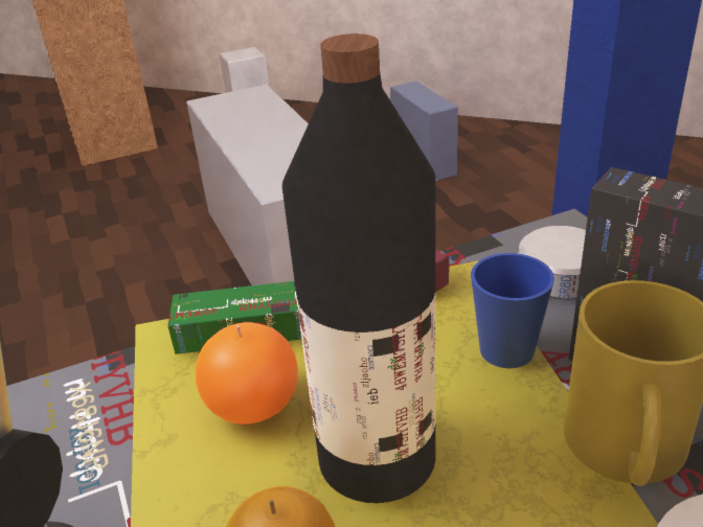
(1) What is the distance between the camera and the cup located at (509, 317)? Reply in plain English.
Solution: 58.0cm, roughly.
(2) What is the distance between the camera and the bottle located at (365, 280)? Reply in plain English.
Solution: 40.9cm, roughly.
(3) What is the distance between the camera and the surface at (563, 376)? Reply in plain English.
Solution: 61.1cm, roughly.
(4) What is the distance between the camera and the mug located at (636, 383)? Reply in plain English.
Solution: 46.6cm, roughly.
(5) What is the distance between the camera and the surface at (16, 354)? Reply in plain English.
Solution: 198.9cm, roughly.
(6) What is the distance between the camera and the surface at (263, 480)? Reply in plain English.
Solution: 54.0cm, roughly.
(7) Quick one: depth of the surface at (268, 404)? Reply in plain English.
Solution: About 55.4cm from the camera.
